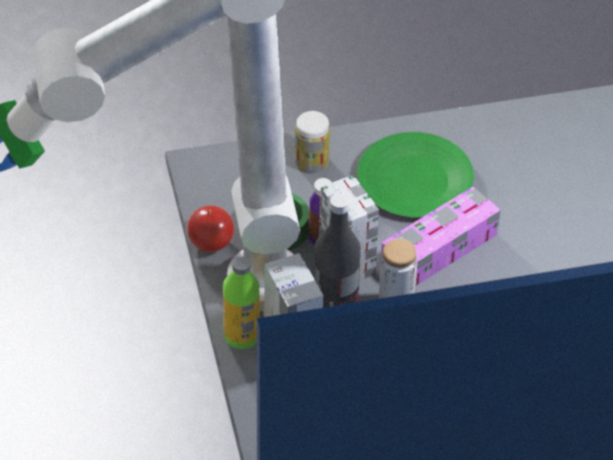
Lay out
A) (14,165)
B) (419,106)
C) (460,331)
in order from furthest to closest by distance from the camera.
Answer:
(419,106), (14,165), (460,331)

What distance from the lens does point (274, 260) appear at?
4.130 meters

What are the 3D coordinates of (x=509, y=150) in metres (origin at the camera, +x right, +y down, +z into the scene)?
(0.370, -0.144, 4.452)

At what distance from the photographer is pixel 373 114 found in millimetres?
5812

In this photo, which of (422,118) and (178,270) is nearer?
(422,118)

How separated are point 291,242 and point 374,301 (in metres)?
0.614

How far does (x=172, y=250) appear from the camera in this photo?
5515 millimetres

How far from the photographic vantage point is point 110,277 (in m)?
5.458

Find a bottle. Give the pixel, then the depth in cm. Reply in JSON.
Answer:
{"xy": [240, 305], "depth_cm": 404.8}

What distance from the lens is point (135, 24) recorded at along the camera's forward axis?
12.052 feet

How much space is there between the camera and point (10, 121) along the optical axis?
379.3 centimetres

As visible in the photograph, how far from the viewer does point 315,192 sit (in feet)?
13.805

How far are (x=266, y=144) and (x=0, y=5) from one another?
89.83 inches

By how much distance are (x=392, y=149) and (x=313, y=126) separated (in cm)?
17.4

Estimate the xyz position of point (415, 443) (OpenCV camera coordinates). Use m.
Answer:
(0.167, 0.327, 3.734)

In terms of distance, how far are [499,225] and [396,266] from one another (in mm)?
322

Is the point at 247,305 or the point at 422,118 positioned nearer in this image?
the point at 247,305

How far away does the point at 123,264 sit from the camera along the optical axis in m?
5.486
